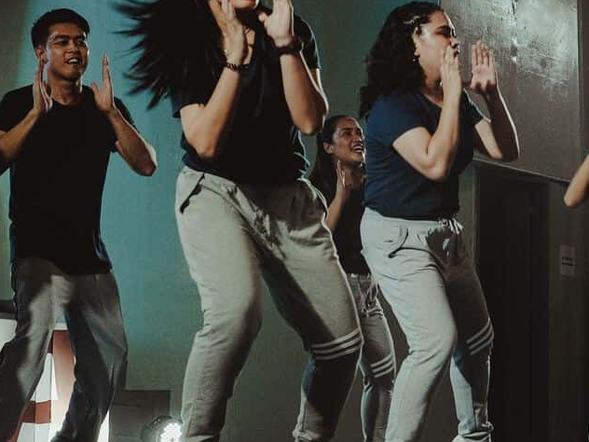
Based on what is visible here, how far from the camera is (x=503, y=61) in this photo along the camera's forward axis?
10.2m

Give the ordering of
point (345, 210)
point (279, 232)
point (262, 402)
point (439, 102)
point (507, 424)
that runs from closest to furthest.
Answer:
point (279, 232) < point (439, 102) < point (345, 210) < point (262, 402) < point (507, 424)

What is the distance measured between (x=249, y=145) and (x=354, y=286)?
222cm

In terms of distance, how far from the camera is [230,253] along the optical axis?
4239 millimetres

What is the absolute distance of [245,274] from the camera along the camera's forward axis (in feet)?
13.9

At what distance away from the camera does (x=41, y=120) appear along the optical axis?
16.9 ft

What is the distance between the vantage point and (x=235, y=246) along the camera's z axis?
167 inches

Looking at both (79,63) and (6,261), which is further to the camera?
(6,261)

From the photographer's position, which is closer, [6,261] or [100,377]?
[100,377]

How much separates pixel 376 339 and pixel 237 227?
83.7 inches

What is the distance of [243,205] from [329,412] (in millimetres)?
704

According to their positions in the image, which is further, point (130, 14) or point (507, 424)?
point (507, 424)

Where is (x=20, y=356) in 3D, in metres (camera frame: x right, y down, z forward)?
(-0.90, 0.45, 5.13)

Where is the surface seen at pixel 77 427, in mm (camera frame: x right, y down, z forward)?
(-710, 680, 5106)

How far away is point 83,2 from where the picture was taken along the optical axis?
9044 mm

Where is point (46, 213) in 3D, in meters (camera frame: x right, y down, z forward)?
(-0.82, -0.03, 5.12)

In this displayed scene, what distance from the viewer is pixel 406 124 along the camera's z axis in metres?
4.98

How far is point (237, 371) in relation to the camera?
4285 mm

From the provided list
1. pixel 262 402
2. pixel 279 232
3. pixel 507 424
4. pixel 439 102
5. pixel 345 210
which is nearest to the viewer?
pixel 279 232

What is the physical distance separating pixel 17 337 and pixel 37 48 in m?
0.98

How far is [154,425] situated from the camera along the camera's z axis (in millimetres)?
8307

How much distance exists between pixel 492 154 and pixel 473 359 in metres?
0.72

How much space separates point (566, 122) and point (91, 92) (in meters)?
6.41
